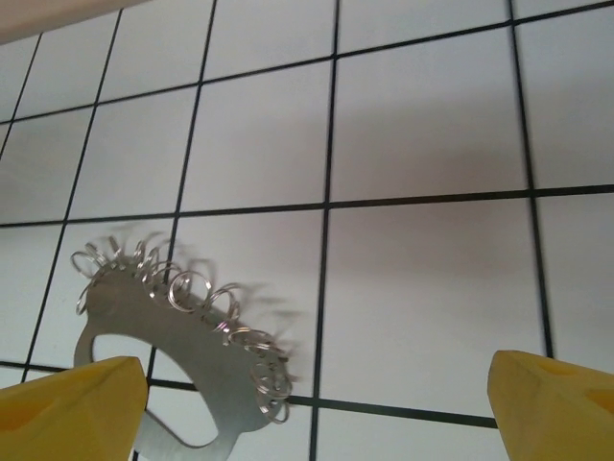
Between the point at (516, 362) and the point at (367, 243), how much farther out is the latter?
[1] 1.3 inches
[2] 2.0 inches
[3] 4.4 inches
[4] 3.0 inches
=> [3] 4.4 inches
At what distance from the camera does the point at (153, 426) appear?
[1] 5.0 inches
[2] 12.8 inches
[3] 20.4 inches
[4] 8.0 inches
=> [4] 8.0 inches
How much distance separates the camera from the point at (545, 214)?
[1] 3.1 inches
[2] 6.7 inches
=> [2] 6.7 inches
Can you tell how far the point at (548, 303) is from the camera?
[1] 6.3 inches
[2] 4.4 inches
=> [1] 6.3 inches
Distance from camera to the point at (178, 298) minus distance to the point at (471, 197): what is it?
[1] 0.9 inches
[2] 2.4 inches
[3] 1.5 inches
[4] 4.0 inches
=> [3] 1.5 inches
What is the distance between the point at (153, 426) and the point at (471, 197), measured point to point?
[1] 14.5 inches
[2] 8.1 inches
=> [2] 8.1 inches
